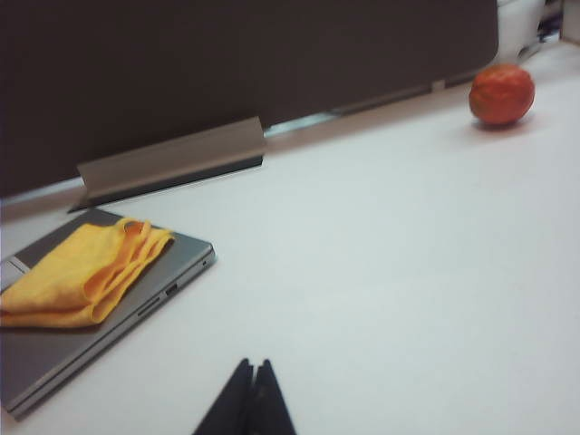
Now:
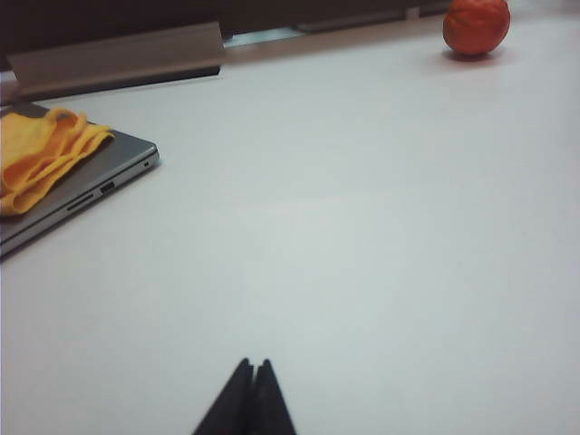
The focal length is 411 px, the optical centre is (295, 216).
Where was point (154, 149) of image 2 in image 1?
[210, 248]
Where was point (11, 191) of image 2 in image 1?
[90, 303]
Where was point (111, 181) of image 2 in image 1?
[175, 283]
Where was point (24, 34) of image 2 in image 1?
[90, 146]
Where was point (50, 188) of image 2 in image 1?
[122, 296]
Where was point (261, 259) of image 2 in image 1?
[317, 357]
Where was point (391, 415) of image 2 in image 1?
out of view
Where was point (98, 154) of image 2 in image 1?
[162, 257]
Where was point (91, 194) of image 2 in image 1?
[158, 297]
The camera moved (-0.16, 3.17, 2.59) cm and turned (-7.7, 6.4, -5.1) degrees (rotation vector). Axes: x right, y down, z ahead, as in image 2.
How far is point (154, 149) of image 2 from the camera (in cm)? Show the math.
Same point in image 1: (210, 248)
Lens distortion: small
Without the rotation = (210, 248) rotated by (7.7, -6.4, 5.1) degrees = (161, 183)
Parallax in y = 183 - 149 = 34 px
Pixels from centre = 183 - 216 = -33 px
Depth = (focal length × move down - pixels from centre × move ahead) / parallax = (411 × 3.17 - (-33) × 2.59) / 34 = (1302.87 - (-85.47)) / 34 = 1388.34 / 34 = 40.8 cm
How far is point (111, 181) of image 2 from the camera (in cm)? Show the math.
Same point in image 1: (175, 283)
Lens distortion: small
Without the rotation = (175, 283) rotated by (7.7, -6.4, 5.1) degrees = (122, 215)
Parallax in y = 215 - 181 = 34 px
Pixels from centre = 215 - 216 = -1 px
Depth = (focal length × move down - pixels from centre × move ahead) / parallax = (411 × 3.17 - (-1) × 2.59) / 34 = (1302.87 - (-2.59)) / 34 = 1305.46 / 34 = 38.4 cm
